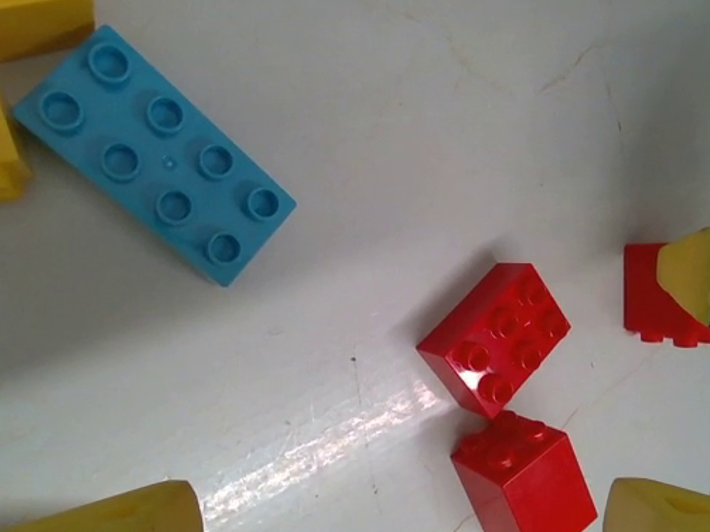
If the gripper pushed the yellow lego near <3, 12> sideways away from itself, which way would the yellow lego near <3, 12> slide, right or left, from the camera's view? Left
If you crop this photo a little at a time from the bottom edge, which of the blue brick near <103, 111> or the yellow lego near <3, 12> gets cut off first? The blue brick
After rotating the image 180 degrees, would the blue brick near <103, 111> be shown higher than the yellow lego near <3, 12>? Yes
